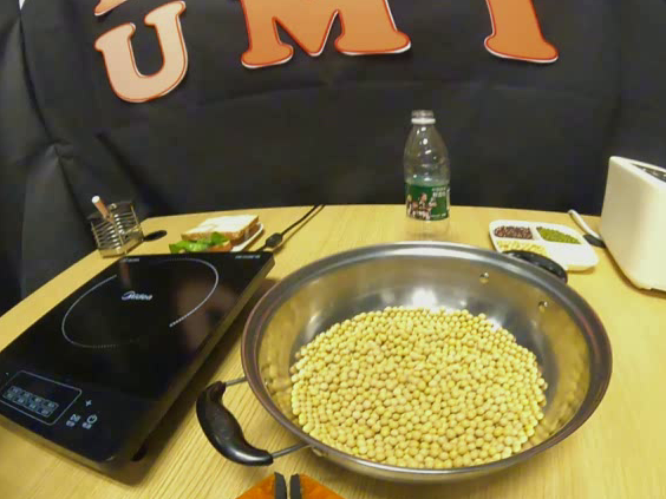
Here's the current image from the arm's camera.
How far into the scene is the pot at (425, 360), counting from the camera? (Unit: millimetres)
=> Approximately 297 mm
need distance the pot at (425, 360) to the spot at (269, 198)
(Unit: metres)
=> Approximately 0.68 m
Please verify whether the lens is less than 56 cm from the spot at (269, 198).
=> No
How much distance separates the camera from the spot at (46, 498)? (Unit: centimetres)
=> Approximately 17 cm
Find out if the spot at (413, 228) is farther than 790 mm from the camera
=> No
